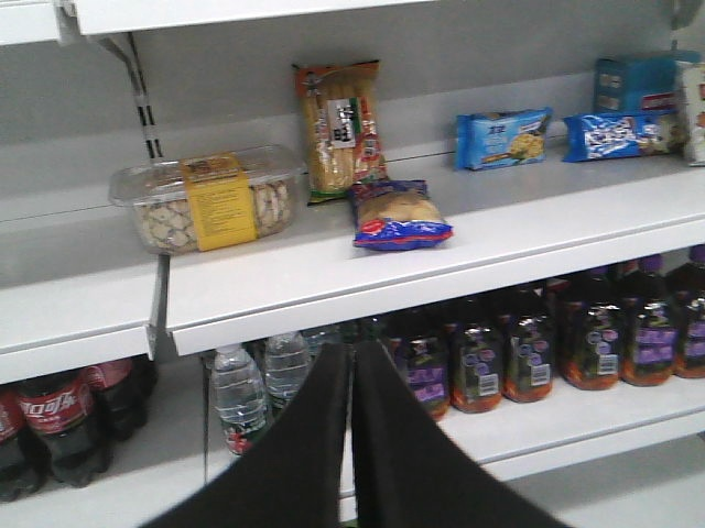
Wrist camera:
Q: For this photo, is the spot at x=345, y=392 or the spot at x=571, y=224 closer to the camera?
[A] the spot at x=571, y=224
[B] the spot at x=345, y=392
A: B
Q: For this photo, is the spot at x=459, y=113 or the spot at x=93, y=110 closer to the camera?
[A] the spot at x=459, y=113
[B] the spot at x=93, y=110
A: B
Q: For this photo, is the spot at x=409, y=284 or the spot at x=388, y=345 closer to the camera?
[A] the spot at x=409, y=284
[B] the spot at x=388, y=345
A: A
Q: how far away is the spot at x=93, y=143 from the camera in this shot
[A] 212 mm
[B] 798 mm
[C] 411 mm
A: B
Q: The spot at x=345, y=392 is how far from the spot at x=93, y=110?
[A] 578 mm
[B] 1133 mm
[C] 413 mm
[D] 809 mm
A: D
